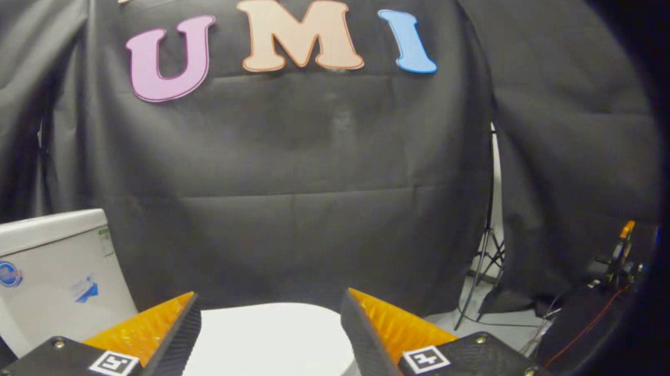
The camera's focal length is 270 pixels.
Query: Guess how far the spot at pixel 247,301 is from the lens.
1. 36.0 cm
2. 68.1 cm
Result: 2. 68.1 cm
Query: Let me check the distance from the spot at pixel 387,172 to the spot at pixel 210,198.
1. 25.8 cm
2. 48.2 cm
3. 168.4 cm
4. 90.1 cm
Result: 2. 48.2 cm
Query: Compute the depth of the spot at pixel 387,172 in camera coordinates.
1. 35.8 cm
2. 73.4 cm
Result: 2. 73.4 cm
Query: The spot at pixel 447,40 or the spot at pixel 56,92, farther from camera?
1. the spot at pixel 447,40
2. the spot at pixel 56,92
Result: 1. the spot at pixel 447,40
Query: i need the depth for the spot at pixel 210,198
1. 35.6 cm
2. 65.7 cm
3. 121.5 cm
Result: 2. 65.7 cm
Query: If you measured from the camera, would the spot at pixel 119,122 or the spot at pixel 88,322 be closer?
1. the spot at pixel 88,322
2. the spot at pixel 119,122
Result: 1. the spot at pixel 88,322
